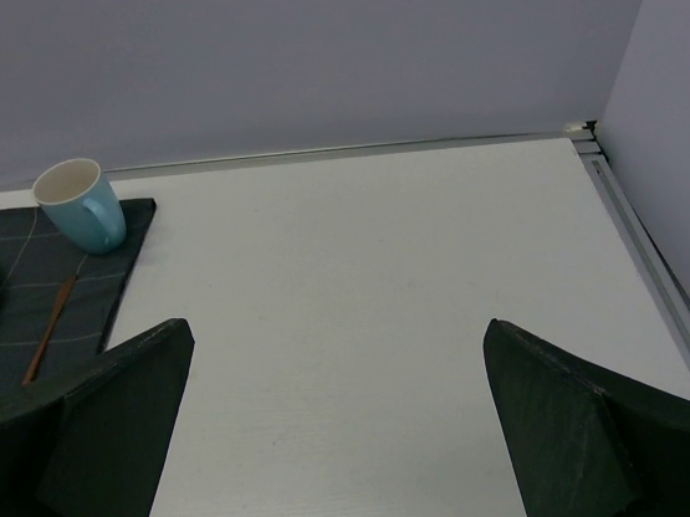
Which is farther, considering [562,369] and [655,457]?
[562,369]

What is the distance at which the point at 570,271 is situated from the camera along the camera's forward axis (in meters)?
0.535

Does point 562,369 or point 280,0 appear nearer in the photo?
point 562,369

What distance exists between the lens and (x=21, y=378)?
20.12 inches

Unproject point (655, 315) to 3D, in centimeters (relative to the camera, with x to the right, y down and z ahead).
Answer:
(31.1, 5.7, 49.2)

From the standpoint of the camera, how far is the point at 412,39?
0.610 meters

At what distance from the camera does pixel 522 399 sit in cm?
11.7

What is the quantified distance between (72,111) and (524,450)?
756 mm

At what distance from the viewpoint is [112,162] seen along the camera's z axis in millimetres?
756

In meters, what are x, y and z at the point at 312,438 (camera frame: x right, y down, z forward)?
(-0.030, 0.164, 0.445)

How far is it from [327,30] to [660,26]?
376 mm

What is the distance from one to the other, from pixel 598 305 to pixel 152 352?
0.493 metres

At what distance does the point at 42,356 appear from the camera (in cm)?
52.8

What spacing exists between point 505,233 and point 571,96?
251 mm

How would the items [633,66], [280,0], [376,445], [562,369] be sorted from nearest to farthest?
[562,369] < [376,445] < [280,0] < [633,66]

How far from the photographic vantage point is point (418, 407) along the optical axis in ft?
1.487

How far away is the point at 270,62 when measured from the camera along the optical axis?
2.074 feet
